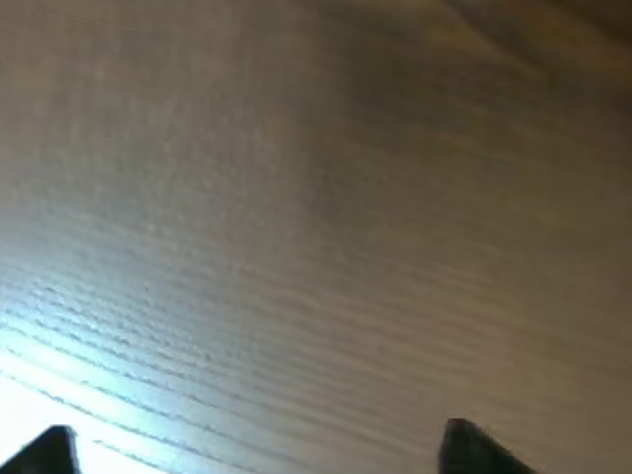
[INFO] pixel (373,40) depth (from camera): 21.4 centimeters
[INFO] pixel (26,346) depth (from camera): 20.8 centimeters
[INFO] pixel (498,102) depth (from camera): 22.1 centimeters
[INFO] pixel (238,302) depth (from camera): 21.5 centimeters
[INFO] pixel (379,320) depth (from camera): 22.2 centimeters
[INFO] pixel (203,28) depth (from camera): 20.7 centimeters
